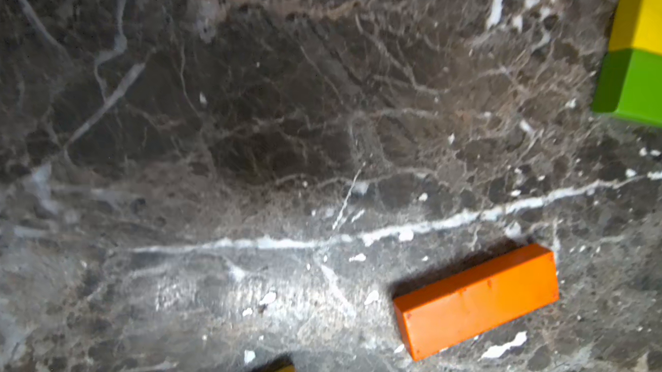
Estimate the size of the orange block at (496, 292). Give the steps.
Actual size ≈ 9.0 cm
Opposite edges: (401, 332), (555, 269)
Size in the image = sqrt((555 - 401)^2 + (332 - 269)^2) = 166 px
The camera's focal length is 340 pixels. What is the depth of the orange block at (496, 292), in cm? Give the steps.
Depth = focal length * actual size / size in the image = 340 * 9.0 / 166 = 18.4 cm
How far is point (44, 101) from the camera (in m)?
0.136
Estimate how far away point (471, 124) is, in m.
0.174
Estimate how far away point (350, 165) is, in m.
0.165
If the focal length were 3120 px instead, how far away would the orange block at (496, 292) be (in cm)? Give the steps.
Depth = focal length * actual size / size in the image = 3120 * 9.0 / 166 = 169.2 cm
